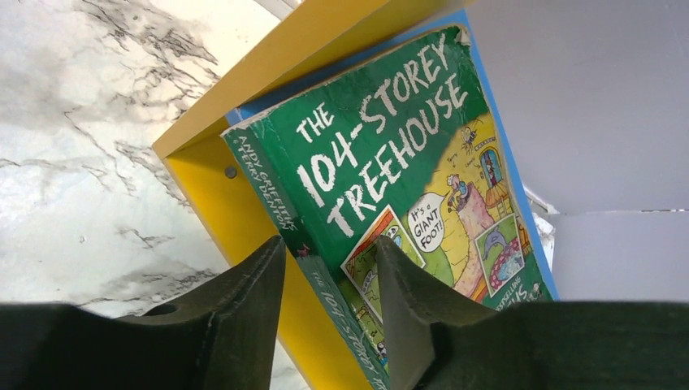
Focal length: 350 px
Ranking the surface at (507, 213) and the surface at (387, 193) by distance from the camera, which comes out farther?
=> the surface at (507, 213)
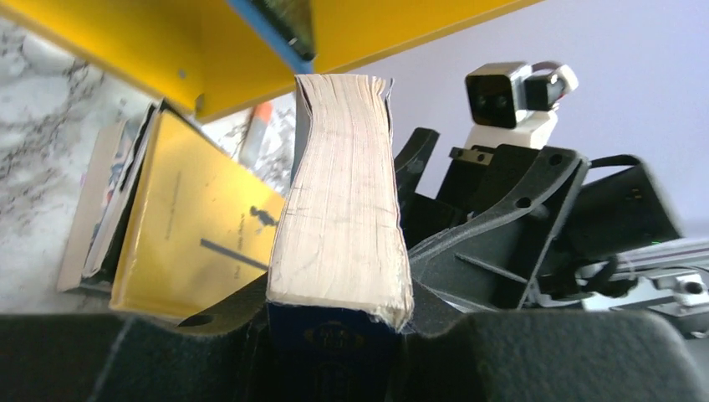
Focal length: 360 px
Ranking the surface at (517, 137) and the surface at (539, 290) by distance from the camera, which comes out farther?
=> the surface at (539, 290)
